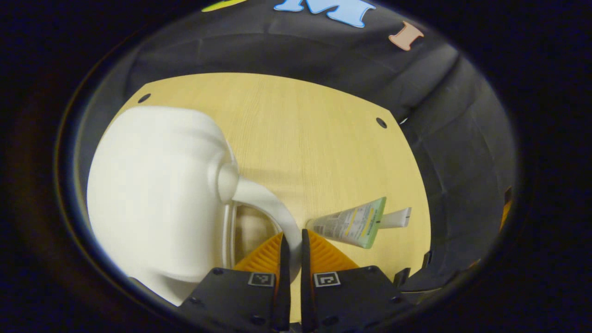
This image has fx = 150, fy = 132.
<question>What's the 3D distance pixel x=386, y=76 to pixel x=187, y=98? In centimeters, please.</question>
<answer>Roughly 94.6 centimeters.</answer>
<question>Need depth of pixel x=382, y=108 from the camera. In centimeters, please.</question>
<answer>Roughly 62.5 centimeters.</answer>
<question>Please compare pixel x=398, y=114 and pixel x=283, y=196 and say which is nearer to the camera.</question>
<answer>Pixel x=283, y=196.</answer>
